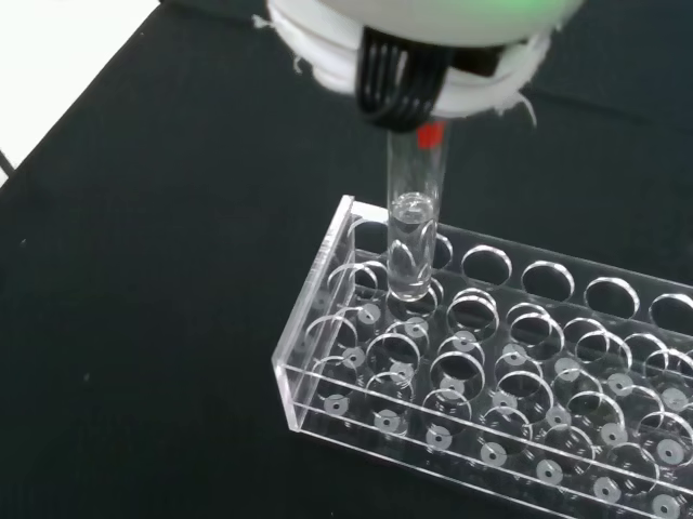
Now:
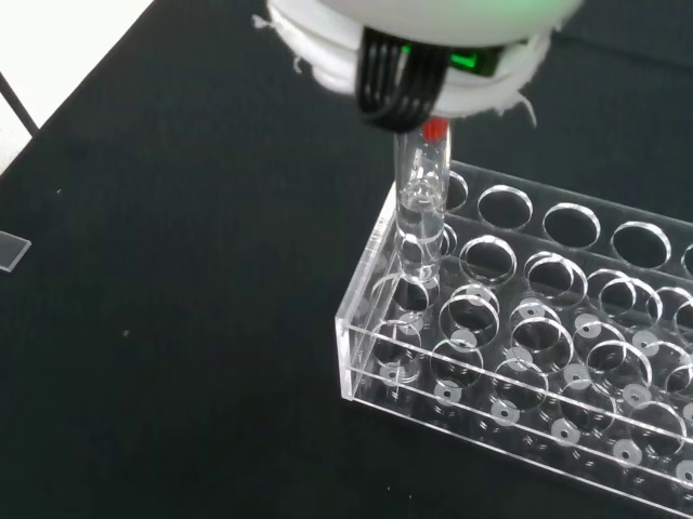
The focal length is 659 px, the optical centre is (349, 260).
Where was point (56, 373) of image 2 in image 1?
[19, 418]
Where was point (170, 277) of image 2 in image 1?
[127, 322]
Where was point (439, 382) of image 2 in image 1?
[374, 413]
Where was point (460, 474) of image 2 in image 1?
[397, 497]
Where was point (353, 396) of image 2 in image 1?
[300, 428]
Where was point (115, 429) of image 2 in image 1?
[75, 469]
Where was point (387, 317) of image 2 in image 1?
[329, 353]
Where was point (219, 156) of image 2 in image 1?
[173, 206]
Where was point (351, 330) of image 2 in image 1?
[288, 369]
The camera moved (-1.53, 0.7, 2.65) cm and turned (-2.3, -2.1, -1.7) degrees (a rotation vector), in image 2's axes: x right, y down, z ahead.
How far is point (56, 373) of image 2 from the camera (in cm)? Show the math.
In image 1: (19, 418)
Lens distortion: small
Corrected for the turn = (19, 418) rotated by (2.3, 2.1, 1.7) degrees = (47, 379)
Disparity in x = 47 − 56 = -9 px, too small to triangulate
Depth ≈ 28.4 cm
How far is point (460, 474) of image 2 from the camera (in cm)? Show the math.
In image 1: (397, 497)
Lens distortion: small
Corrected for the turn = (397, 497) rotated by (2.3, 2.1, 1.7) degrees = (414, 470)
Disparity in x = 414 − 460 = -46 px
Pixels from centre = 414 − 349 = 65 px
Depth = (focal length × move right − pixels from centre × move ahead) ÷ disparity = (659 × (-1.53) − 65 × 2.65) ÷ (-46) = (-1008.27 − 172.25) ÷ (-46) = -1180.52 ÷ (-46) = 25.7 cm
